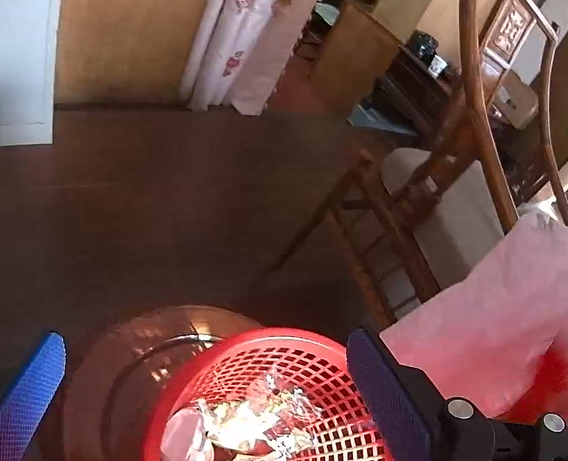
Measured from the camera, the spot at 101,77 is 1213 mm away.
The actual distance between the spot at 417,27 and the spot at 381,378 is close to 2048 mm.
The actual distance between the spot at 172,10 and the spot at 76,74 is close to 431 mm.
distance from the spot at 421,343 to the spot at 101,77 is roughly 1377 mm
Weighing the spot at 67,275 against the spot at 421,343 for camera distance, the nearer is the spot at 421,343.
